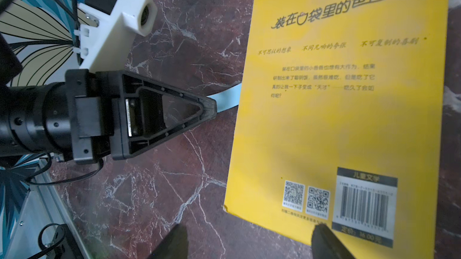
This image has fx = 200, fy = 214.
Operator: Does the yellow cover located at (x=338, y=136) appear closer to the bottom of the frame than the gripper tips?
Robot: No.
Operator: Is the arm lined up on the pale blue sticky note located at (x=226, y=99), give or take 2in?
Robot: Yes.
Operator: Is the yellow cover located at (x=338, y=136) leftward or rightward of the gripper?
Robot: My answer: right.
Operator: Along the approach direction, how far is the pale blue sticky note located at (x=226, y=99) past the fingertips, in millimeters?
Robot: Close to 133mm.
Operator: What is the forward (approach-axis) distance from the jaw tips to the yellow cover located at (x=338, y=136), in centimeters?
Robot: 6.0cm more.
